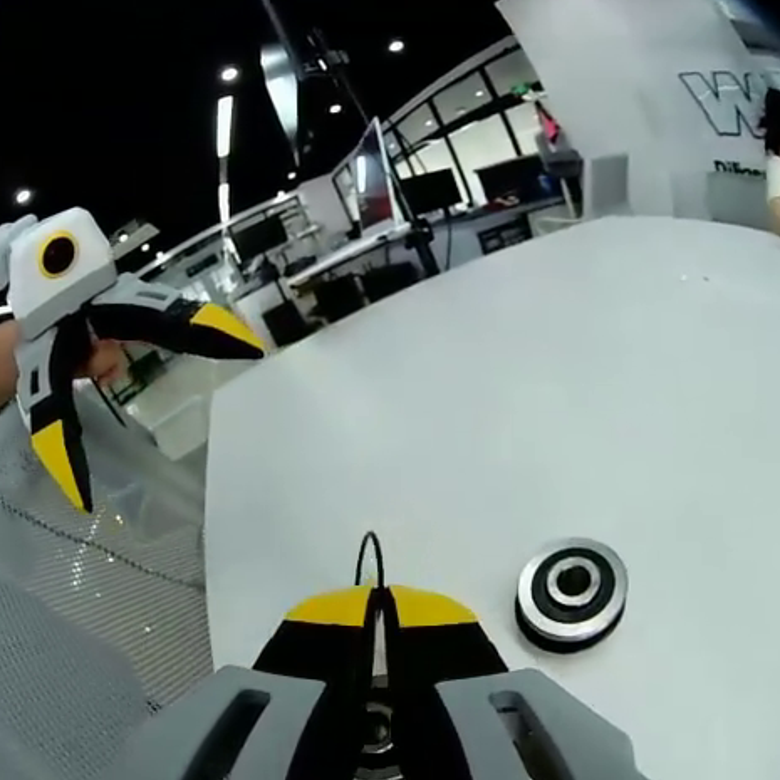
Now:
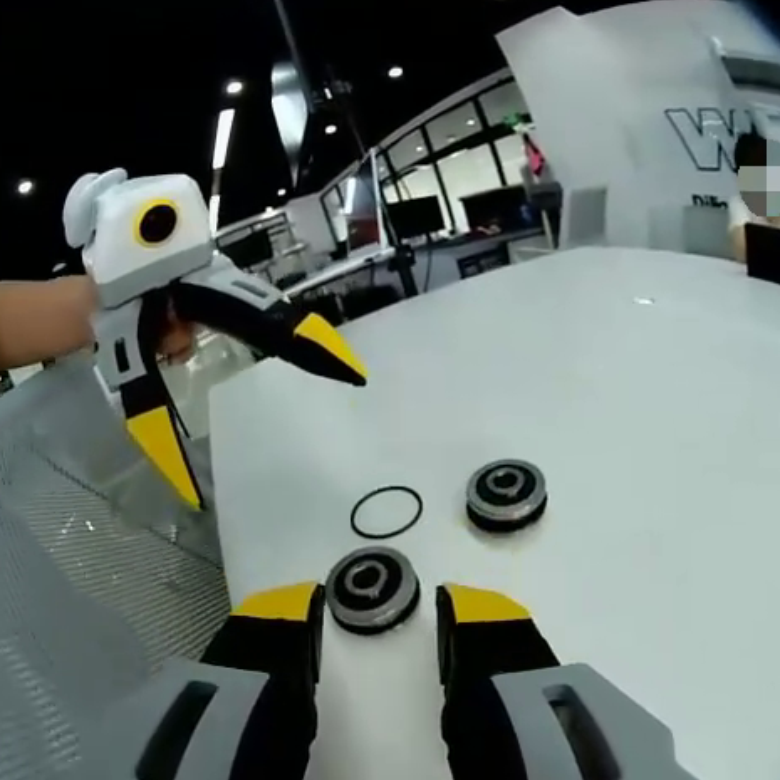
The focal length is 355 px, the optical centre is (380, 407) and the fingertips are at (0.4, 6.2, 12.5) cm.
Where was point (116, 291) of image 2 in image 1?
[33, 323]
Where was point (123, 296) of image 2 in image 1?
[40, 326]
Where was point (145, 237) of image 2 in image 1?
[49, 270]
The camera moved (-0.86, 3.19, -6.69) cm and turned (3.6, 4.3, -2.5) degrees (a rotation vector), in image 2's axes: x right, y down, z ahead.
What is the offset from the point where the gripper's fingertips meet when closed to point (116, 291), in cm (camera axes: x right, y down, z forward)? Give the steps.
Same point in image 1: (33, 323)
Lens distortion: too large to triangulate
Depth by eye ≈ 14.2 cm
Right of the camera ≈ -14.0 cm
Down from the camera ≈ -6.2 cm
Offset = (right, down, depth) − fingertips = (-14.0, -6.2, 14.2) − (0.4, 6.2, 12.5) = (-14.4, -12.4, 1.7) cm
Is that point where the fingertips would close? no
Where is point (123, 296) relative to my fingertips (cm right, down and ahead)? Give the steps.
Same point in image 1: (40, 326)
Lens distortion: too large to triangulate
Depth by eye ≈ 14.9 cm
Right of the camera ≈ -14.0 cm
Down from the camera ≈ -6.1 cm
Offset = (right, down, depth) − fingertips = (-14.0, -6.1, 14.9) − (0.4, 6.2, 12.5) = (-14.4, -12.3, 2.4) cm
Is that point where the fingertips would close? no
